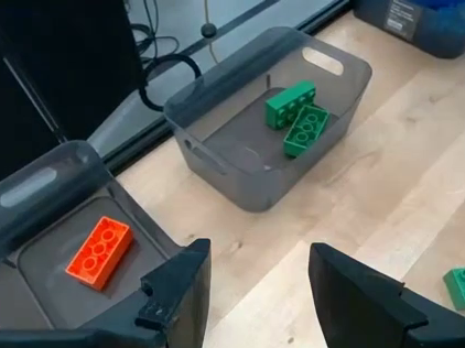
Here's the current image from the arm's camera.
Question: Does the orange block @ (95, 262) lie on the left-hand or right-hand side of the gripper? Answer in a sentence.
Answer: From the hand's current position, the orange block @ (95, 262) is to the left.

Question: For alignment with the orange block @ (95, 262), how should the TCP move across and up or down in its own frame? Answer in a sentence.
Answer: In the tool frame, pointing the fingers straight at the orange block @ (95, 262) calls for a shift of 13.3 centimeters to the left and 10.8 centimeters down.

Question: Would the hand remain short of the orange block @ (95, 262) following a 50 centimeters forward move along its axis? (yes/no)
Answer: no

